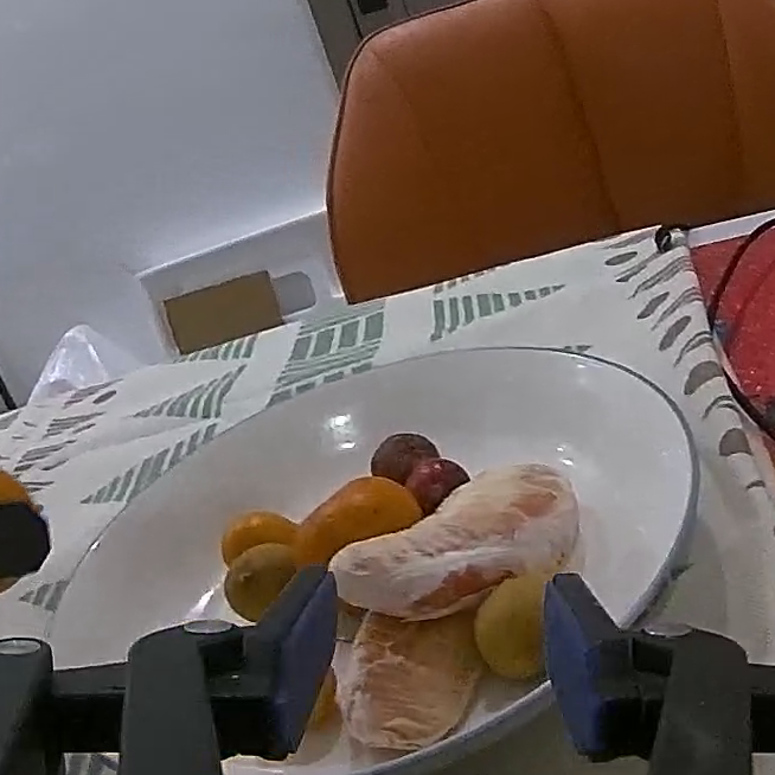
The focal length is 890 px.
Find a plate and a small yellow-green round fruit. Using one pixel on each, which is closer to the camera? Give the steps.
Plate: at (584, 415), depth ≈ 28.5 cm
Small yellow-green round fruit: at (512, 613), depth ≈ 21.2 cm
Depths: 21.2 < 28.5
Closer: small yellow-green round fruit
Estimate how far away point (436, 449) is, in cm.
31.8
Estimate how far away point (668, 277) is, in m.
0.40
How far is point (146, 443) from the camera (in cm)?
44.0
